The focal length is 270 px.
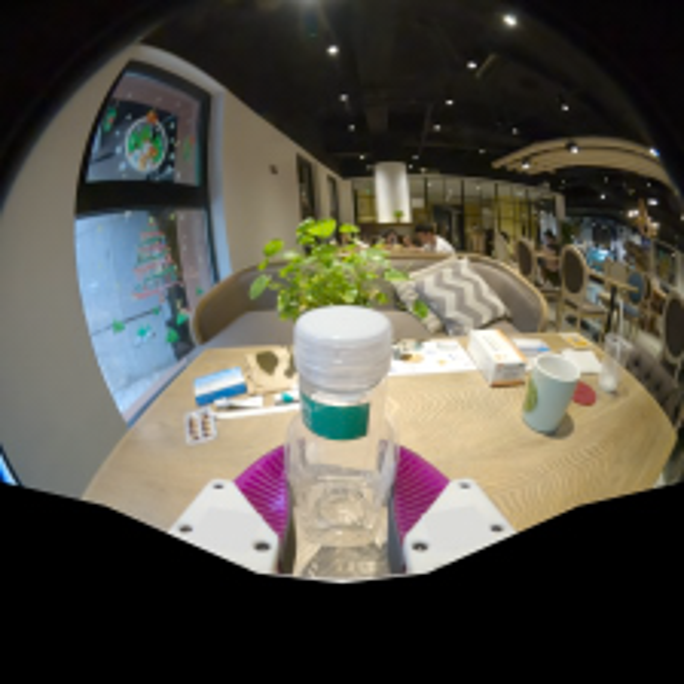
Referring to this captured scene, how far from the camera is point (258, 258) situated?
2.132 m

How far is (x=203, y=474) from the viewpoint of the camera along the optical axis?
29.2cm

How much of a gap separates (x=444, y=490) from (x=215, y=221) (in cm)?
195.4

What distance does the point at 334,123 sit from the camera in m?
3.315

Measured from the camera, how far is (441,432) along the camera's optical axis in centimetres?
34.9

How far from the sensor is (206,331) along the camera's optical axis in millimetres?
1245

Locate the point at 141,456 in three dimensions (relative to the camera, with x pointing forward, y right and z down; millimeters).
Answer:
(305, -325, 187)

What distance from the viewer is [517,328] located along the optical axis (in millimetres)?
1176

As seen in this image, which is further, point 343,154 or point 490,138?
point 343,154

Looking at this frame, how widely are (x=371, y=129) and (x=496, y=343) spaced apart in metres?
4.906

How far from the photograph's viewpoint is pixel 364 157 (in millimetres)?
4310

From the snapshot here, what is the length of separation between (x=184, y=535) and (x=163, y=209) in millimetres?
1616

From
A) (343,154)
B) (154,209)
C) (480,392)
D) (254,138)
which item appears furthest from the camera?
(343,154)

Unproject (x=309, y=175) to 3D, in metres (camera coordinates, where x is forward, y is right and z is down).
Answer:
(3.782, -0.537, -2.736)

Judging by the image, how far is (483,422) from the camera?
13.83 inches

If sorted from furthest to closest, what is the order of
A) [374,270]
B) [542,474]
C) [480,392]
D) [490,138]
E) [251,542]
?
[490,138] > [374,270] > [480,392] > [542,474] > [251,542]

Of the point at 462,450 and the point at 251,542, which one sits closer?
the point at 251,542

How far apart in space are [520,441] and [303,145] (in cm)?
427.7

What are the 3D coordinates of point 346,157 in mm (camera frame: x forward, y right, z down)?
(4554, 85, -3791)

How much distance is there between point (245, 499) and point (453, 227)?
652.6 centimetres

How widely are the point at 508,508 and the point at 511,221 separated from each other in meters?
6.962

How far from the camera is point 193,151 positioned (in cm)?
120.4
